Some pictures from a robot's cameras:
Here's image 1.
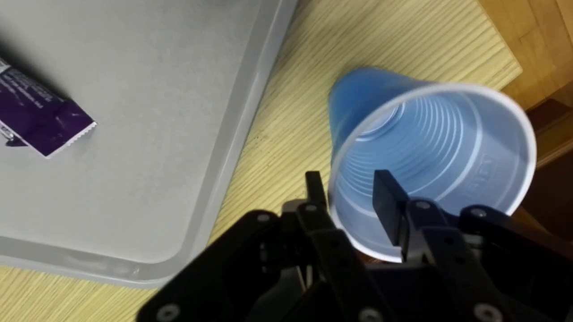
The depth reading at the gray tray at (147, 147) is 25.8 centimetres.
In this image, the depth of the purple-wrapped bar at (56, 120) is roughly 22.5 centimetres.
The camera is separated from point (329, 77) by 24.1 centimetres.
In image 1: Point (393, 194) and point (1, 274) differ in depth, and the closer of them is point (393, 194).
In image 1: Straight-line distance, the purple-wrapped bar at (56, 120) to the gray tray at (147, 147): 6.2 centimetres.
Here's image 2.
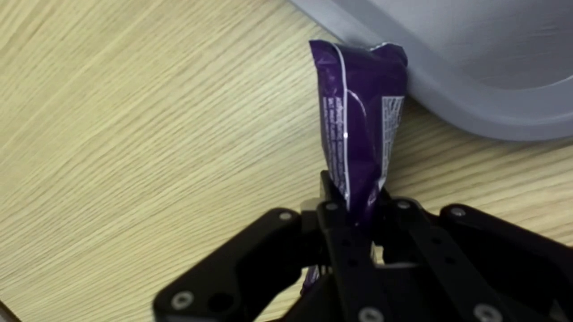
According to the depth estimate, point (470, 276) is 8.0 centimetres from the camera.
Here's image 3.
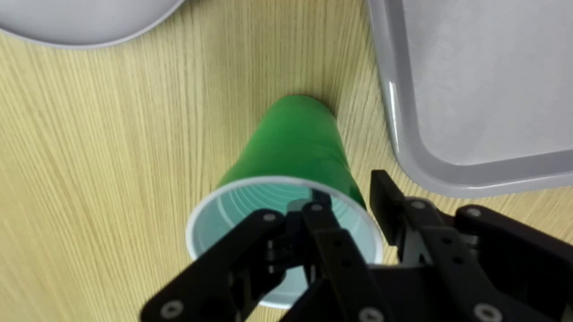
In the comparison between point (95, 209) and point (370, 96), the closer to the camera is point (370, 96).
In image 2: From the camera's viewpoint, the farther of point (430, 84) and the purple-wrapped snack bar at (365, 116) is point (430, 84).
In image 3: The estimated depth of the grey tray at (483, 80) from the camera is 21.2 centimetres.
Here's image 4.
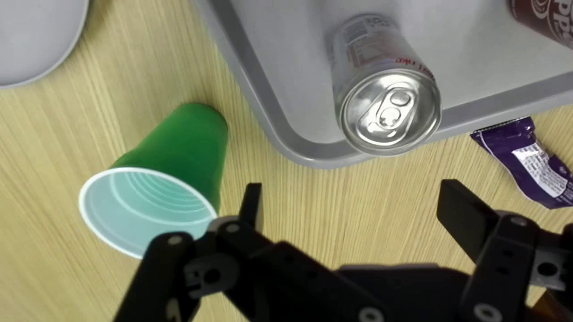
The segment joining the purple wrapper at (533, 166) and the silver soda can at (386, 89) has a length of 20.5 centimetres.
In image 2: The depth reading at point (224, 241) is 25.2 centimetres.
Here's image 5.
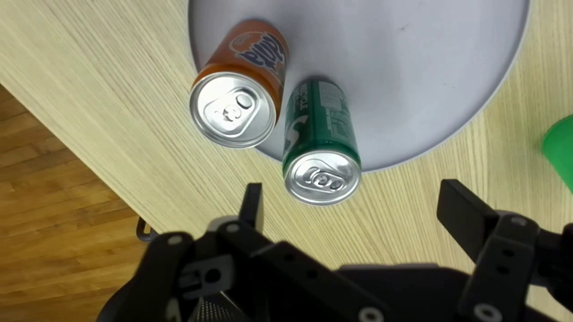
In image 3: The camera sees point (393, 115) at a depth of 21.7 centimetres.
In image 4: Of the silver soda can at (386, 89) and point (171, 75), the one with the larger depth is point (171, 75).
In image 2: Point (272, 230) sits 11.0 centimetres from the camera.
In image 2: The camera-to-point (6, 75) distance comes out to 24.5 centimetres.
